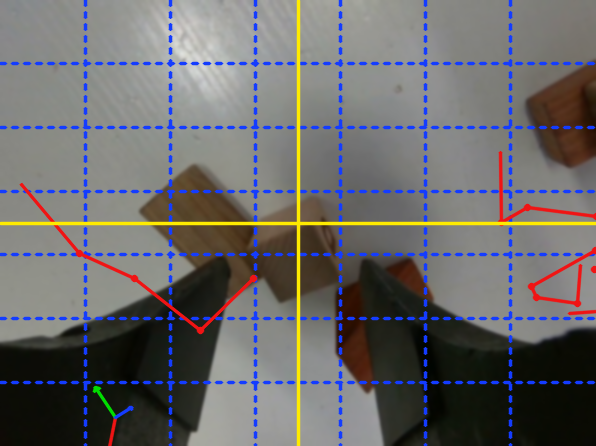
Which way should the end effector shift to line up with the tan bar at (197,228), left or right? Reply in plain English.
The lateral correction needed for the tan bar at (197,228) is to the left.
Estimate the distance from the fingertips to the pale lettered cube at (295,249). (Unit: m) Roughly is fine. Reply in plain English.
The pale lettered cube at (295,249) lies roughly 0.01 m from the fingertips.
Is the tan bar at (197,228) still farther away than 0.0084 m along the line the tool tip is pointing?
Yes
